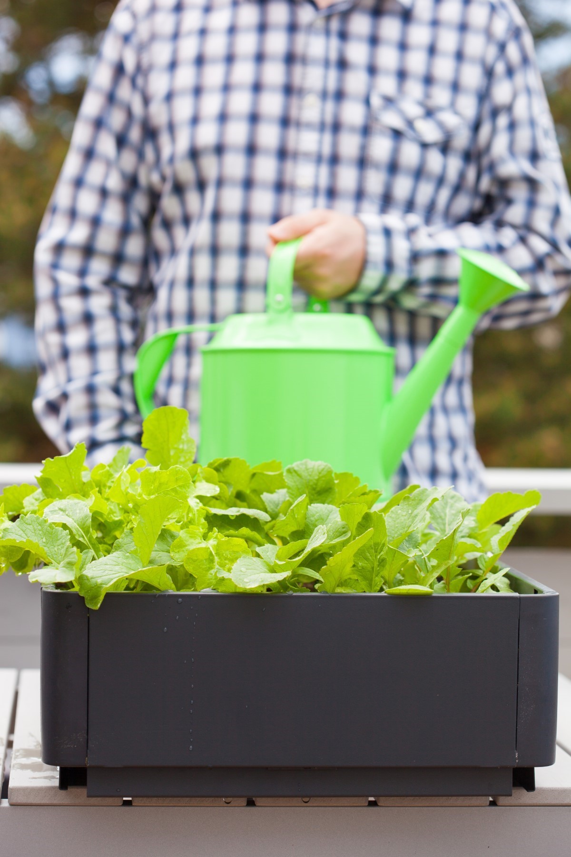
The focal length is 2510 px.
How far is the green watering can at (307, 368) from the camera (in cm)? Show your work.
Edges: (139, 410), (527, 286)
Actual span ≈ 39.7 cm
Span in the image = √((527 − 139)² + (410 − 286)²) = 407 px
Depth = focal length × actual span ÷ span in the image = 2510 × 39.7 ÷ 407 = 244.8 cm
